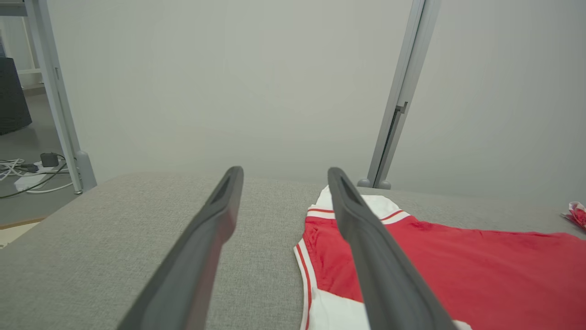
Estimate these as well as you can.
**What's the depth of the shirt near (457,275) in this frame? Measure in m. Leave out the unit.**
0.255

**Compute the depth of point (506,82) in camera coordinates. Measure in m. Leave out the unit.**
0.620

**Is point (256,291) more remote from the camera than point (401,38)?**
no

**Can you tell how far point (110,174) is from the camera? Measure in m. Leave out the unit.**
0.802

**Between point (312,133) and point (111,312), which is nearer the lens?**
point (111,312)

**What's the distance to point (502,180) from the camera position? Measure in m. Leave out the unit.**
0.747

